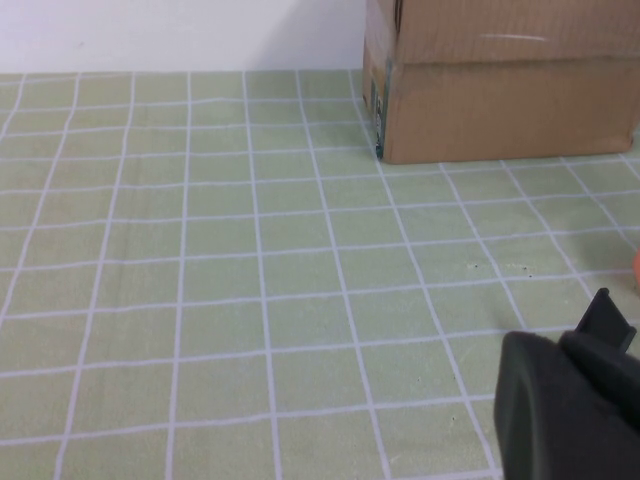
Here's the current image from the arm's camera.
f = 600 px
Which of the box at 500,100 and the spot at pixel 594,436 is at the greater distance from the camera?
the box at 500,100

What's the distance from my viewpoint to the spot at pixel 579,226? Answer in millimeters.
It's about 416 millimeters away.

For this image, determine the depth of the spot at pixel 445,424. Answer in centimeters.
The camera is 29.8 centimeters from the spot at pixel 445,424.

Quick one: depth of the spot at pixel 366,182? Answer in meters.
I'd estimate 0.452 meters.

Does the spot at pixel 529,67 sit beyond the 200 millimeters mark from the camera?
Yes

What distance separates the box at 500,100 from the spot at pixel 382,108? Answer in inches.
Roughly 3.3 inches.

